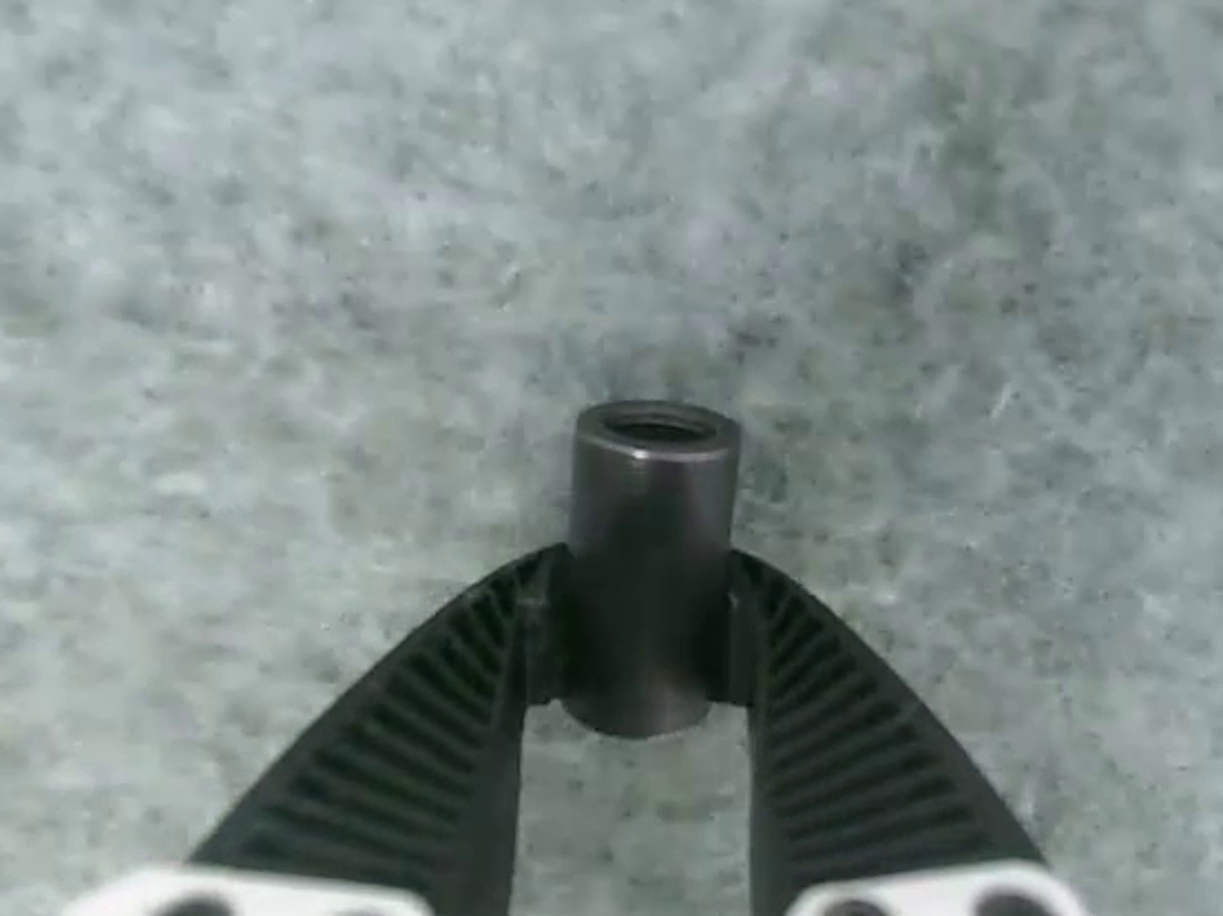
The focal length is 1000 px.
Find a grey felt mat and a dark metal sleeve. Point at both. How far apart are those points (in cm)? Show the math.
Grey felt mat: at (242, 220), depth ≈ 11.7 cm
Dark metal sleeve: at (653, 479), depth ≈ 10.9 cm
Offset in the image plane ≈ 5.6 cm
Depth offset = 11.7 - 10.9 = 0.8 cm
Total distance = √(offset in the image plane² + depth offset²) = √(5.6² + 0.8²) = 5.7 cm
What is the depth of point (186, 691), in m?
0.126
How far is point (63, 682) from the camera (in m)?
0.125
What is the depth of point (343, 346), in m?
0.120
